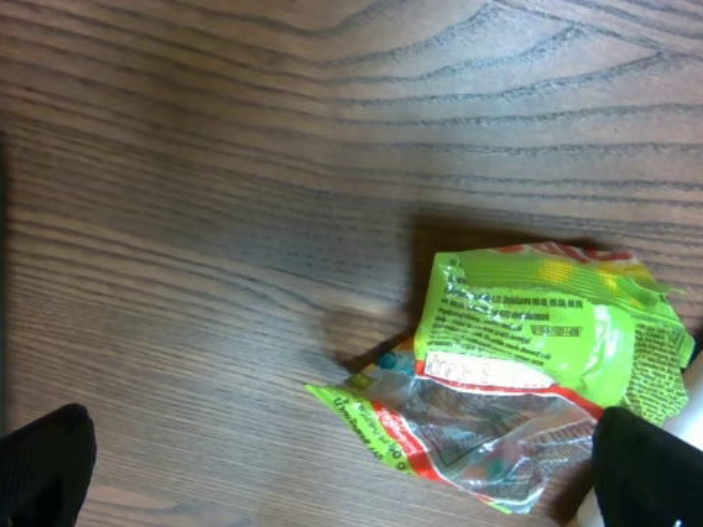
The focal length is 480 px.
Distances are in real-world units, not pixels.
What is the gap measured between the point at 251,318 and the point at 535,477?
14.7cm

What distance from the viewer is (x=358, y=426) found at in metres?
0.205

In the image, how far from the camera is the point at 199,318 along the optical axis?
22.8 centimetres

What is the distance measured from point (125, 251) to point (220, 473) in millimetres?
140

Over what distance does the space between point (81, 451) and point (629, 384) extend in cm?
17.4

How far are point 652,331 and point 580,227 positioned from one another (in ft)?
0.169

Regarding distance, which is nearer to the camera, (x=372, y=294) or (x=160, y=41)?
(x=160, y=41)

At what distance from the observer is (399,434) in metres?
0.204

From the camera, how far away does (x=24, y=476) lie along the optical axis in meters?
0.073

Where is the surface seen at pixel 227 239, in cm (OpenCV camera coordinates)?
(-5.5, -1.1, 21.1)

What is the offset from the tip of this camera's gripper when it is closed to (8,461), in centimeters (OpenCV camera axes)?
(-4.8, -0.4, -2.5)

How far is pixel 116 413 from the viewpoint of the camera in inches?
10.03

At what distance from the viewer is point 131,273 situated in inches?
8.64

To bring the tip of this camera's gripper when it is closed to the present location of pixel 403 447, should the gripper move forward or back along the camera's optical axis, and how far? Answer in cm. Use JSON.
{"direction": "forward", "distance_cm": 11.2}

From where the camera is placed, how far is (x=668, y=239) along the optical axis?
20.2 centimetres

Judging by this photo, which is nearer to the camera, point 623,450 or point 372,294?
point 623,450

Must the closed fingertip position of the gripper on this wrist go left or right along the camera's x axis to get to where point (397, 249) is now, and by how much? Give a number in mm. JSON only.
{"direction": "right", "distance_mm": 24}

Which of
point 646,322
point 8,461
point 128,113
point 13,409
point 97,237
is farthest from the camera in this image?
point 13,409

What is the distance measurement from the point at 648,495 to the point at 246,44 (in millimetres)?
180

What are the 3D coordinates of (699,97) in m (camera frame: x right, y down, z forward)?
(0.130, -0.062, 0.180)

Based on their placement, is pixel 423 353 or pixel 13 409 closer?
pixel 423 353

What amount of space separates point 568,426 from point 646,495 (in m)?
0.131

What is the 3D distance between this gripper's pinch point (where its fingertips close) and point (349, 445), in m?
0.173

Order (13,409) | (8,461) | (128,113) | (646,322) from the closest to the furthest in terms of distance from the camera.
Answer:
(8,461) → (646,322) → (128,113) → (13,409)

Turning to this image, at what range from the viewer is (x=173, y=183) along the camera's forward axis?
201 millimetres

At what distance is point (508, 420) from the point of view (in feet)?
0.657

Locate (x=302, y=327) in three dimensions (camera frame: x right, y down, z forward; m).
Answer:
(-0.024, 0.030, 0.227)
